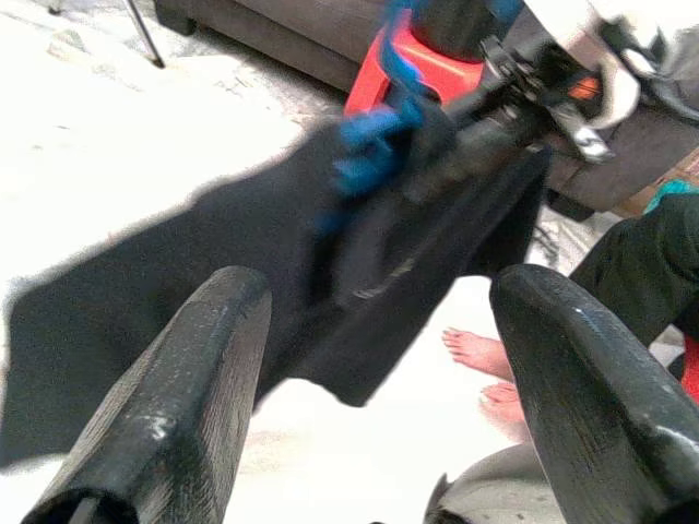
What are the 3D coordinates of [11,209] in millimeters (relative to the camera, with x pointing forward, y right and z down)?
(927, -736, -114)

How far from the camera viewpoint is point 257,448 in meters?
0.80

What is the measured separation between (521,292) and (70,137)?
129.5 cm

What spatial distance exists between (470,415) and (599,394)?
0.99 metres

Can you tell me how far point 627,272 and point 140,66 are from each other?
143.8 cm

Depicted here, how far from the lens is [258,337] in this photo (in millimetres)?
87

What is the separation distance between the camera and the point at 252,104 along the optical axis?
1394 mm

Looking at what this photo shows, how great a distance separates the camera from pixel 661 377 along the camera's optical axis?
0.197 feet

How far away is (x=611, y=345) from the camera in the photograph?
0.214ft

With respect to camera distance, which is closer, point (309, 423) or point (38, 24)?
point (309, 423)

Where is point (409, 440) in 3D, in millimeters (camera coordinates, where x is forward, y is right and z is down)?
(887, 105, 359)

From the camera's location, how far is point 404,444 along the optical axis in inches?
34.62

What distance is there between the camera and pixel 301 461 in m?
0.81

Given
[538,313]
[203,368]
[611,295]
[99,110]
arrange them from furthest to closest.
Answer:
[99,110]
[611,295]
[538,313]
[203,368]

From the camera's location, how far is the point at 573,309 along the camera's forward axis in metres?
0.07

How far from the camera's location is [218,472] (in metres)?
0.07

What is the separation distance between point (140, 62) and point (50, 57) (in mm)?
237

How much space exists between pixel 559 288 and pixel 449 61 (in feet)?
3.59

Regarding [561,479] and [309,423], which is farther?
[309,423]

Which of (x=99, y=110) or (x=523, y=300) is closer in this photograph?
(x=523, y=300)

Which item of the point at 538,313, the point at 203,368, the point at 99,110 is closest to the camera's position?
the point at 203,368

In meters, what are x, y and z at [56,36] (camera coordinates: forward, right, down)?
(1.345, -0.928, -0.698)

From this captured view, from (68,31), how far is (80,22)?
7.7 cm
